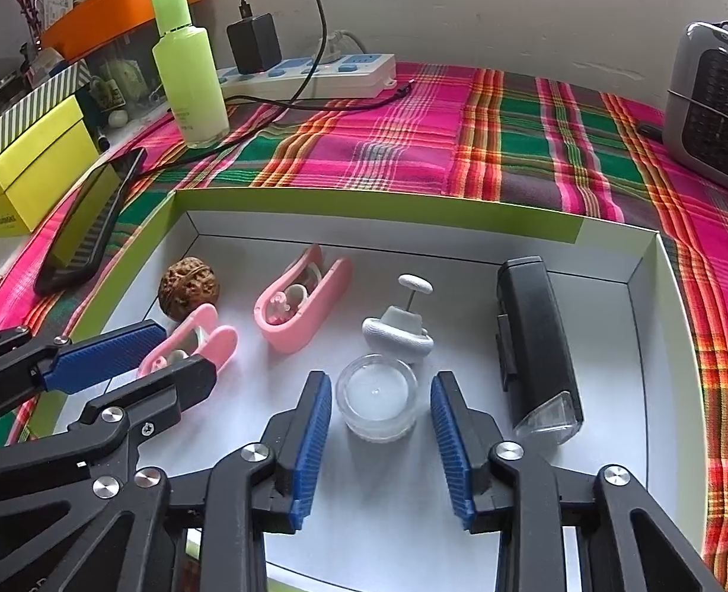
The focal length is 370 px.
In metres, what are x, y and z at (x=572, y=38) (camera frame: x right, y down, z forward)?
(0.262, -0.327, 0.321)

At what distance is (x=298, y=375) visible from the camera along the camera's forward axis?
14.0 centimetres

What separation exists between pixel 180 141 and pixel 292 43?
27.4 cm

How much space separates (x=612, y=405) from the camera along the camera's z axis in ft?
0.367

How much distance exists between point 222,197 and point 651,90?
1.737 feet

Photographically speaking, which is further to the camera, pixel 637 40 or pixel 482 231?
pixel 637 40

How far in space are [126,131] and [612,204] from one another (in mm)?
554

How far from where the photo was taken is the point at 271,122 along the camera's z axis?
29.1 centimetres

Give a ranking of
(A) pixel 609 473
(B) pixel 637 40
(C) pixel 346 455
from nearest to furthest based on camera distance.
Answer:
(A) pixel 609 473
(C) pixel 346 455
(B) pixel 637 40

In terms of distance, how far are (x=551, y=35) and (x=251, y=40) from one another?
0.364 meters

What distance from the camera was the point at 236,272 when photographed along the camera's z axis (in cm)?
17.8

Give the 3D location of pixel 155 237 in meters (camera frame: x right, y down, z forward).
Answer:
(-0.110, -0.030, 0.168)

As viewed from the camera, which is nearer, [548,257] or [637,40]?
[548,257]

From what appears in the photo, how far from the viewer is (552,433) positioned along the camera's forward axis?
9.1cm

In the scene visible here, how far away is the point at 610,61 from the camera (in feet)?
1.046

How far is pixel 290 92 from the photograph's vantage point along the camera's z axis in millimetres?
313

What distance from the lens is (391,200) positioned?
148mm

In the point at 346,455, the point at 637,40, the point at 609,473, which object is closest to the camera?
the point at 609,473

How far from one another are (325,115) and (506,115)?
0.153 metres

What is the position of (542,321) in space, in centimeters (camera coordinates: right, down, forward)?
(5.9, 0.9, 11.0)

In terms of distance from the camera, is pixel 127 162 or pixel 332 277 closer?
pixel 332 277

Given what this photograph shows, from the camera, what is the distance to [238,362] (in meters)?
0.147

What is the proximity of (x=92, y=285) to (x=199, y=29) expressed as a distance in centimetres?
21.5
